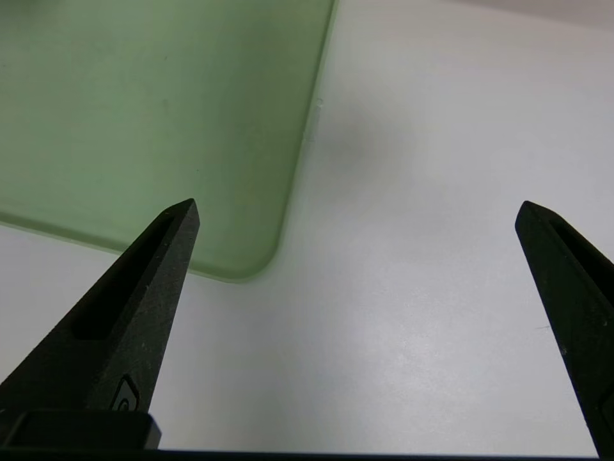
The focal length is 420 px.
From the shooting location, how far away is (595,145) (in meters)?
0.281

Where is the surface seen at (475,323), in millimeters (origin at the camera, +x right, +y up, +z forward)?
(120, -66, 290)

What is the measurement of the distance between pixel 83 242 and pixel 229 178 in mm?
122

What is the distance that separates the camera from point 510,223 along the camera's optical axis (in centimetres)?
28.7

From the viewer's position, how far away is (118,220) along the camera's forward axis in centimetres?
31.3

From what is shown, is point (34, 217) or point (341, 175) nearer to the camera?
point (341, 175)

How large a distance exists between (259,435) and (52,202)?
234 mm

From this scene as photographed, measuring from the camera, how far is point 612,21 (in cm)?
27.9

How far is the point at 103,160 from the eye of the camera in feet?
1.026

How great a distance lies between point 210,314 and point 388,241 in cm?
14.2

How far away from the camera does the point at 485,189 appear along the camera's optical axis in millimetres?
289

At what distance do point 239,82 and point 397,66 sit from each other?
0.373 feet

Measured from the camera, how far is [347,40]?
0.296m

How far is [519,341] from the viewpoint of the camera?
28.8 centimetres

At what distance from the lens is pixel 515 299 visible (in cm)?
28.8

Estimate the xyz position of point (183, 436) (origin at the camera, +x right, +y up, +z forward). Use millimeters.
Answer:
(-93, -155, 313)

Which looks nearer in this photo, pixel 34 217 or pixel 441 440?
pixel 441 440

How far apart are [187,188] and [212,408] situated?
0.539 ft

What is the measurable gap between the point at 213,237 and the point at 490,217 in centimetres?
19.9

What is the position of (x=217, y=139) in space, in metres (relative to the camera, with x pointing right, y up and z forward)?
(-0.065, 0.066, 0.304)
